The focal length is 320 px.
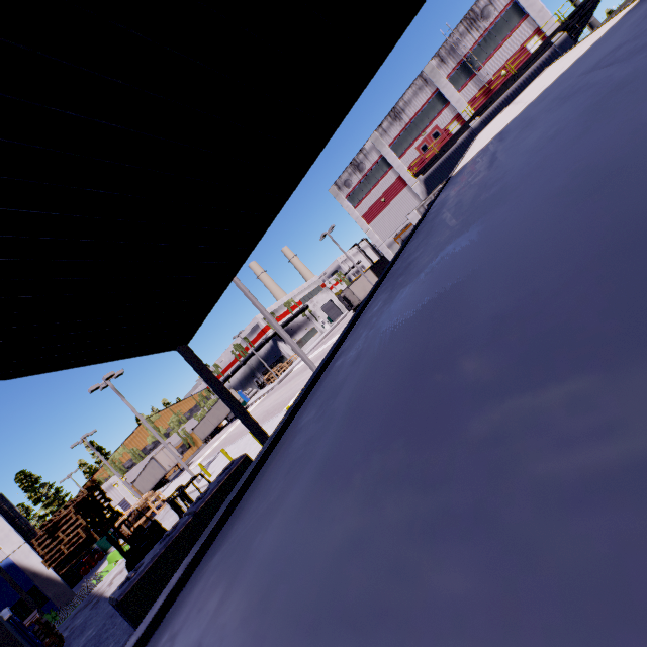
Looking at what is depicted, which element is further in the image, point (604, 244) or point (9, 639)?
point (9, 639)

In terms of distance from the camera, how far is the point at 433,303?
983 millimetres

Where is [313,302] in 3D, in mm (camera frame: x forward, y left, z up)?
(71062, 2110, 4552)

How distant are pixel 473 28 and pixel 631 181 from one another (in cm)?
4154

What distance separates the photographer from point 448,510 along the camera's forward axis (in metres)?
0.37

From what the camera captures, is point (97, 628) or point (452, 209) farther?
point (97, 628)

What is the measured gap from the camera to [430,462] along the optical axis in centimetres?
46

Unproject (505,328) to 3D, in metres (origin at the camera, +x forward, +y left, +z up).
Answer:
(0.57, -0.32, -0.01)

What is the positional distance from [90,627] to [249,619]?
66.8ft

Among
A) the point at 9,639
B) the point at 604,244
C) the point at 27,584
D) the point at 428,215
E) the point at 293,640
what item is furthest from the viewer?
the point at 27,584

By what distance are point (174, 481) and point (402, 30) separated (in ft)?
145

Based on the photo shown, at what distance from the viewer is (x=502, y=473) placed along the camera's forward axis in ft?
1.16

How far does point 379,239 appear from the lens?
42531 millimetres

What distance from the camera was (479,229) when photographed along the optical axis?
124 centimetres

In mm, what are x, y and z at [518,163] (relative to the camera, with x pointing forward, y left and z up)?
(1681, -1011, 832)

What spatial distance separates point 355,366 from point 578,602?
0.88 metres

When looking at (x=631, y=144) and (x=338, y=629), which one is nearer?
(x=338, y=629)

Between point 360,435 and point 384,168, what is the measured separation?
42.9 meters

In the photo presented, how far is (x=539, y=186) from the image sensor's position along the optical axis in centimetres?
107

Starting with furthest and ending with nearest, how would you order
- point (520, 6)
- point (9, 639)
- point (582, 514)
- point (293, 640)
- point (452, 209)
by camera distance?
point (520, 6) > point (9, 639) > point (452, 209) > point (293, 640) > point (582, 514)

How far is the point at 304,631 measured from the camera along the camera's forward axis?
40 cm

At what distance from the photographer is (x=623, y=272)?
0.45m

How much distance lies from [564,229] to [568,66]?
5309 millimetres
